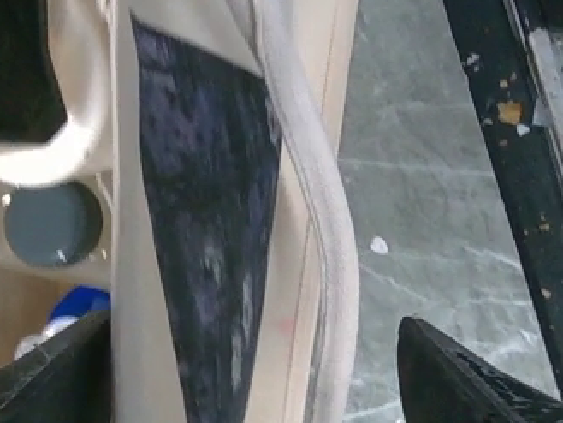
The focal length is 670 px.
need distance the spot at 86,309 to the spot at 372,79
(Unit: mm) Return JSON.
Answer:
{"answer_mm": 216}
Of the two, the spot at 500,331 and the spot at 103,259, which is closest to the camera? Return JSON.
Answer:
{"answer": "spot at 103,259"}
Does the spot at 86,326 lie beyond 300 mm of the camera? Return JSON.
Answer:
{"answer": false}
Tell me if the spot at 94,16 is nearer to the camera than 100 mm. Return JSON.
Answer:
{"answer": false}
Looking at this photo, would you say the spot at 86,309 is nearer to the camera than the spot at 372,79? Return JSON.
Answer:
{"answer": true}
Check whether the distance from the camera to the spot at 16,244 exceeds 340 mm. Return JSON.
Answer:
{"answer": false}
